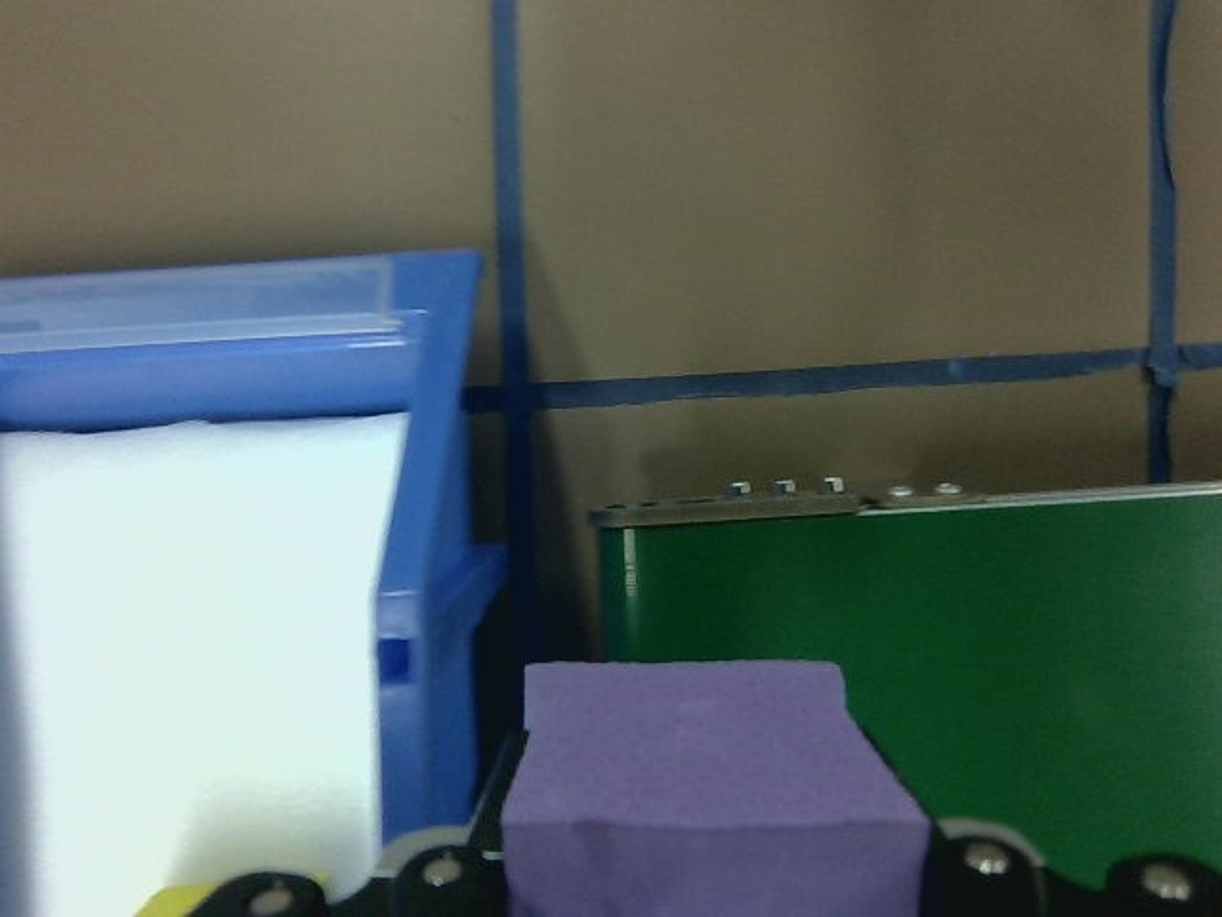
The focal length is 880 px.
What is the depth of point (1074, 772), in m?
0.28
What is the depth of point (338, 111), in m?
0.34
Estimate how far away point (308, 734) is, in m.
0.32
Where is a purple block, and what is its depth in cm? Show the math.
Location: (680, 788)
Endpoints: (512, 789), (902, 789)
Size in pixels = 902 - 512 = 390 px
Real size ≈ 5.5 cm
Depth = focal length × real size / size in pixels = 880 × 5.5 / 390 = 12.4 cm
